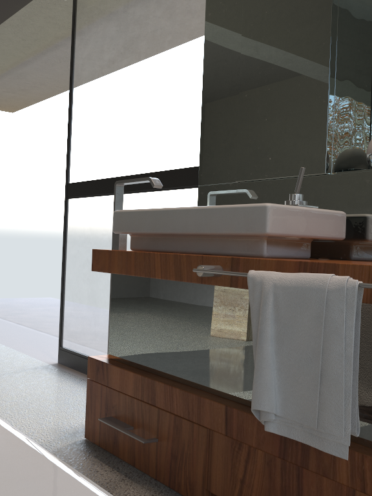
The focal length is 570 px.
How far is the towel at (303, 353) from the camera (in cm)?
126.3
